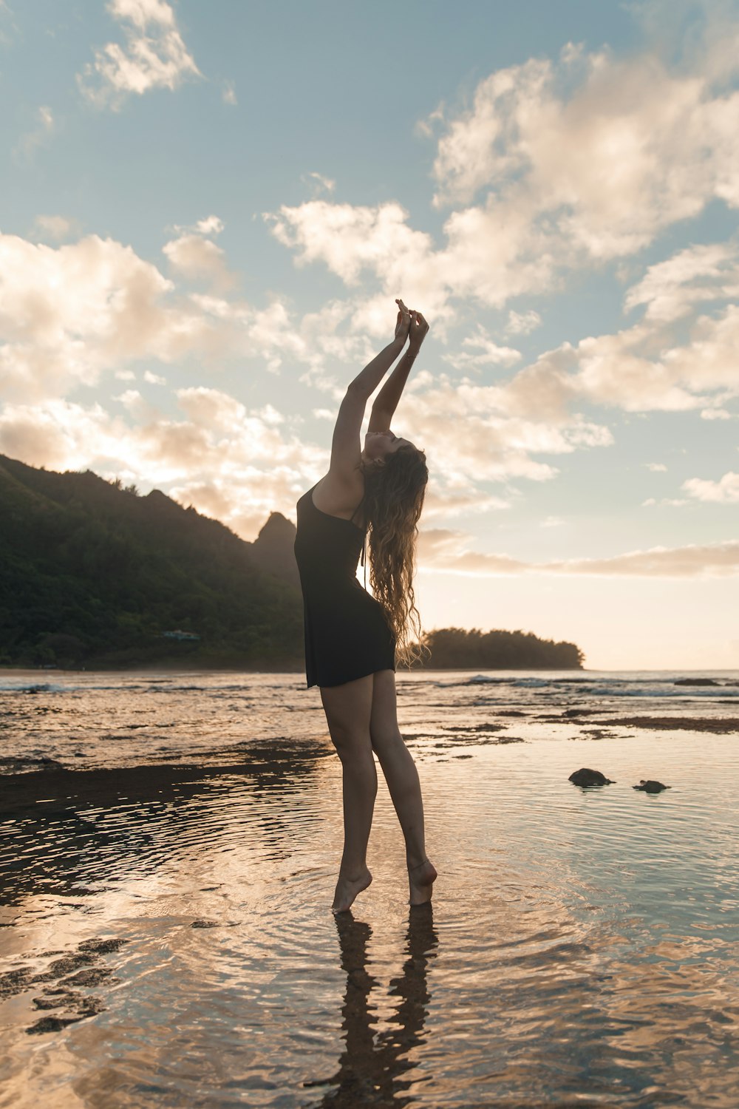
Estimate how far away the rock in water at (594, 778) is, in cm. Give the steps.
Endpoints: (569, 781), (608, 778)
True size ≈ 28.2 cm
Size in pixels = sqrt((608 - 569)^2 + (781 - 778)^2) = 39 px
Focal length ≈ 730 px
Distance = focal length * true size / size in pixels = 730 * 28.2 / 39 = 527.8 cm
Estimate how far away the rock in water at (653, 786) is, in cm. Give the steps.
Endpoints: (633, 786), (668, 787)
True size ≈ 23.5 cm
Size in pixels = sqrt((668 - 633)^2 + (787 - 786)^2) = 35 px
Distance = focal length * true size / size in pixels = 730 * 23.5 / 35 = 490.1 cm
